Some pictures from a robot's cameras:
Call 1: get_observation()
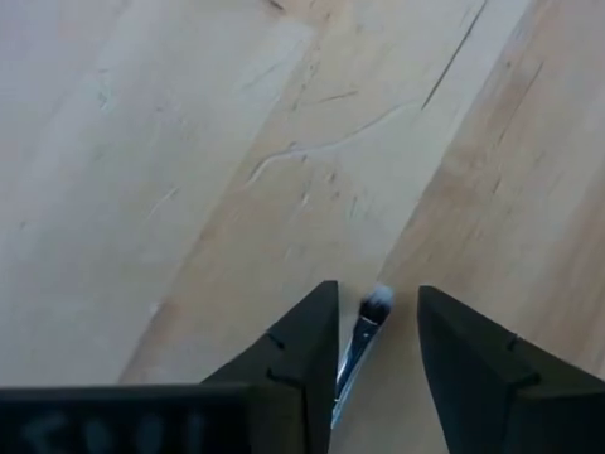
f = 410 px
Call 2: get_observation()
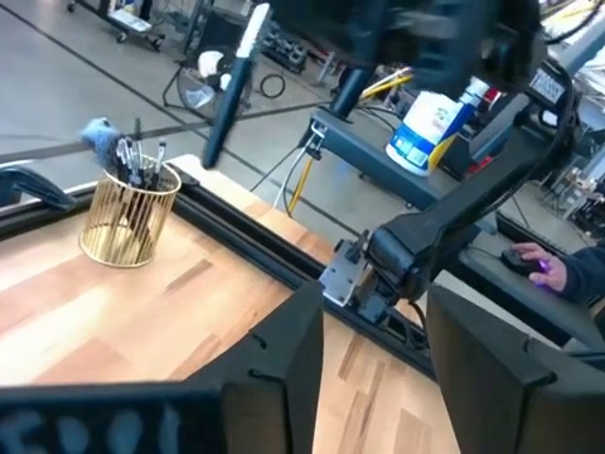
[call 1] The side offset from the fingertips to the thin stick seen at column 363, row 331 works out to 0.5 centimeters to the left.
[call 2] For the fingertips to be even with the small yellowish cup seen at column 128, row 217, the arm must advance 30.5 centimeters.
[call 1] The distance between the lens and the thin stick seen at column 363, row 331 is 10.1 centimeters.
